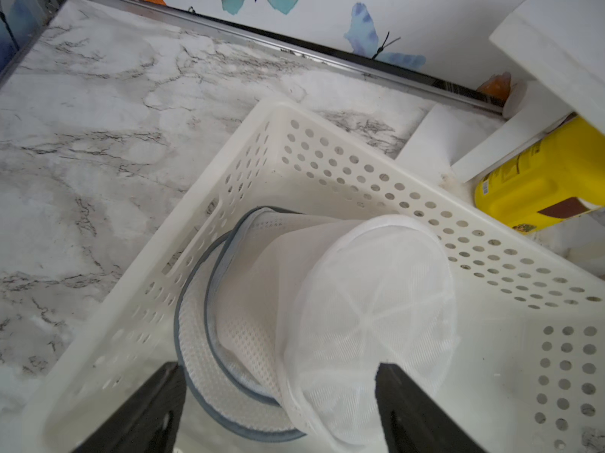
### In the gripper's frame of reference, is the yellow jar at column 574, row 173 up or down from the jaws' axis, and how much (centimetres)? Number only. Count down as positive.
-3.7

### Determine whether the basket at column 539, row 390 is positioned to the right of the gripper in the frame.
Yes.

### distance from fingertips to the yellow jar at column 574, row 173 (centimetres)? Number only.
26.2

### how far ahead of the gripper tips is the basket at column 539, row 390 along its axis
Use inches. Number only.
3.5

